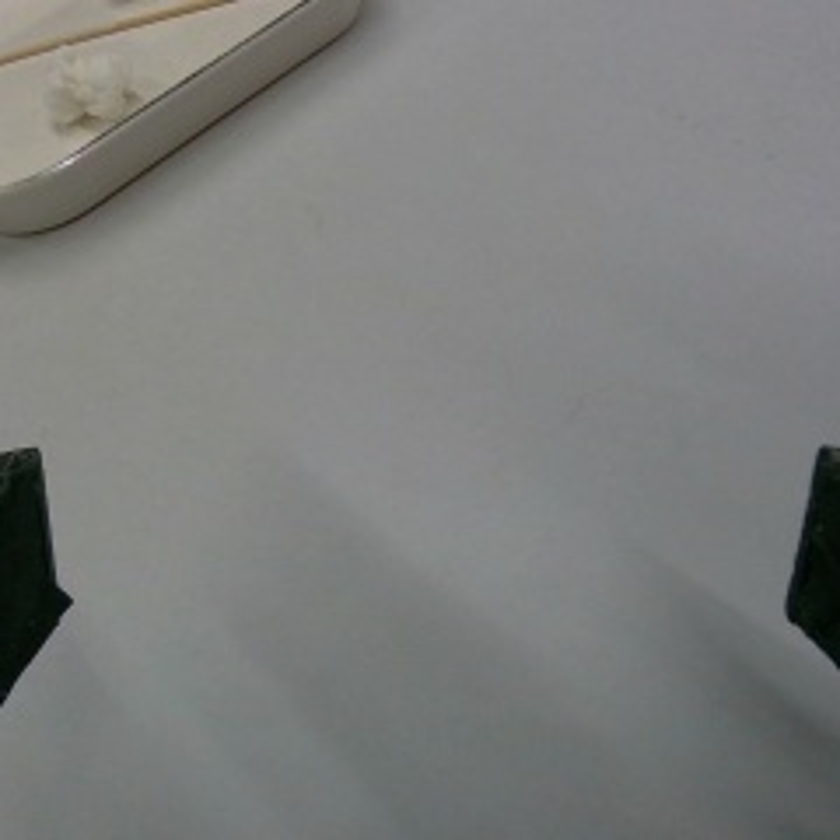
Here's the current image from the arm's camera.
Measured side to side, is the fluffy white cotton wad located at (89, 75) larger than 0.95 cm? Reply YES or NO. YES.
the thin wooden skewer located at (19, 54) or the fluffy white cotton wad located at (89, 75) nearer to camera fluffy white cotton wad
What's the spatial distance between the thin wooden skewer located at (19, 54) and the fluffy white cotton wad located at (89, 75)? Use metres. 0.065
